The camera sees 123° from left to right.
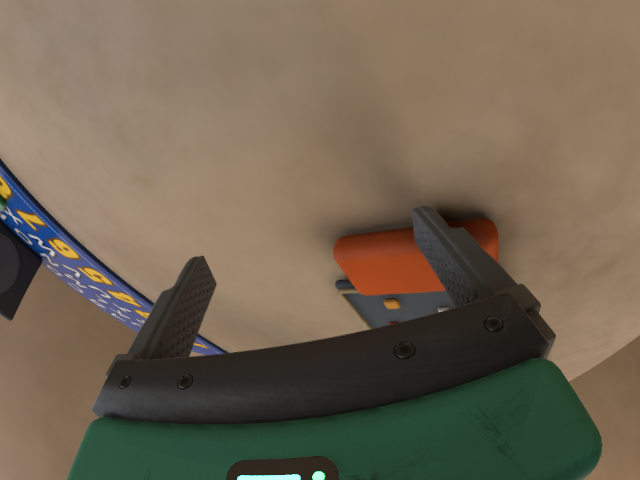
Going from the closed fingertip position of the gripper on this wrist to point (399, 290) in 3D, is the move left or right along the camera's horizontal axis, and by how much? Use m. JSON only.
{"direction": "right", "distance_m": 0.059}

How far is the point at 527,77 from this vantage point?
8.3 cm

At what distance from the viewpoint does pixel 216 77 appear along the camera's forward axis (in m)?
0.12

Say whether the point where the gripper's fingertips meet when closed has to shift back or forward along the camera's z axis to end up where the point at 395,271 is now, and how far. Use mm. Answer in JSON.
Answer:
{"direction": "forward", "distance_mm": 21}

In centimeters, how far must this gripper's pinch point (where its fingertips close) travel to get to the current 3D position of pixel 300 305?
16.1

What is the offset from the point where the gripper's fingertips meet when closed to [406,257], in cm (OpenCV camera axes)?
(5.4, 0.5, 0.8)

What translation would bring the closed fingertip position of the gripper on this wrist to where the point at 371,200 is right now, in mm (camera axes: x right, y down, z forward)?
(34, -26, 7)

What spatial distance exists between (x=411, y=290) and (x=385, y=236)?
47mm

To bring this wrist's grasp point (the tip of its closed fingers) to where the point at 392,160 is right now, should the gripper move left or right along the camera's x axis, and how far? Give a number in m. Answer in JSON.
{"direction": "right", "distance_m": 0.040}

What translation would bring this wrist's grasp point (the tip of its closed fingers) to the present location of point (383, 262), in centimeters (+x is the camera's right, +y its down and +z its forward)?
(4.3, 0.9, 1.7)

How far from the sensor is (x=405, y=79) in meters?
0.10

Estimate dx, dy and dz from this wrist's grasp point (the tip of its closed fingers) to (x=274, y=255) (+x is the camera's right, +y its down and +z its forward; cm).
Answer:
(-2.9, 0.8, 7.7)

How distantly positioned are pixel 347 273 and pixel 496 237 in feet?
0.31

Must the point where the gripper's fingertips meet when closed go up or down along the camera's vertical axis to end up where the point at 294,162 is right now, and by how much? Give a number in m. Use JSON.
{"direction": "up", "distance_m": 0.044}

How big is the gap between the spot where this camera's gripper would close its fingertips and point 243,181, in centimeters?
5.8

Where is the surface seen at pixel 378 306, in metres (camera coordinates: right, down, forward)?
(0.050, 0.056, 0.245)

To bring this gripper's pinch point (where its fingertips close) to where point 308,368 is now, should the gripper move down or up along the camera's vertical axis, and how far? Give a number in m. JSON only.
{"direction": "down", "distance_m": 0.022}

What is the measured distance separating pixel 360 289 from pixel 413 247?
0.194ft

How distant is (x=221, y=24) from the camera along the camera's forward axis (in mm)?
94

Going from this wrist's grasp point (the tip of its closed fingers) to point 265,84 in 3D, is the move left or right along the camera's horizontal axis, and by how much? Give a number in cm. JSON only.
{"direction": "left", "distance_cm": 1.8}
